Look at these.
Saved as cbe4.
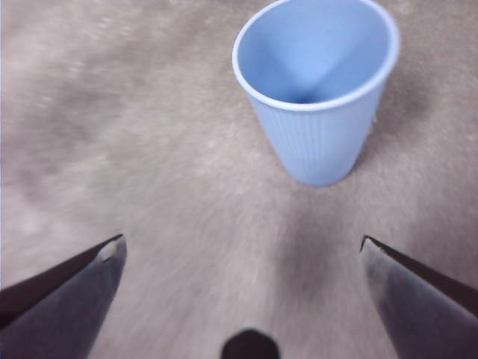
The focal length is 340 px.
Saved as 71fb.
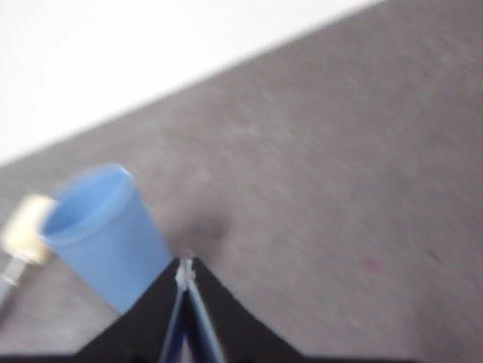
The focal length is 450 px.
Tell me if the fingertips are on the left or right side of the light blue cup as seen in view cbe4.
Left.
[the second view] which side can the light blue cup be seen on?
Left.
